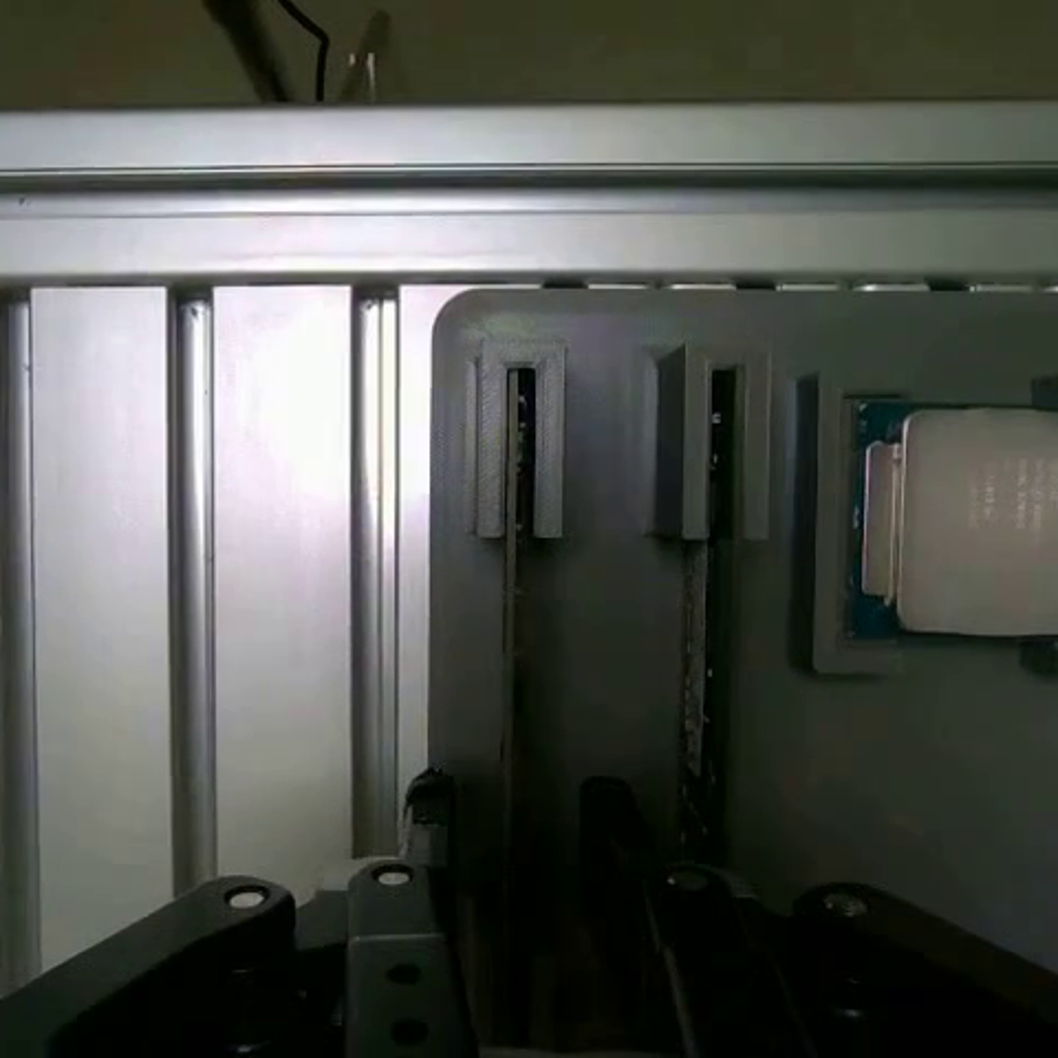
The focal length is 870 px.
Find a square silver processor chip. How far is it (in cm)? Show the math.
Pixel: (990, 523)
Edge pixels: (992, 636), (1000, 411)
Size in pixels = sqrt((1000 - 992)^2 + (636 - 411)^2) = 225 px
Real size ≈ 4.2 cm
Depth = focal length * real size / size in pixels = 870 * 4.2 / 225 = 16.2 cm
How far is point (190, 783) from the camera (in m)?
0.189
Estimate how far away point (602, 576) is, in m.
0.173
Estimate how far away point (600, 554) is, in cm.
17.3
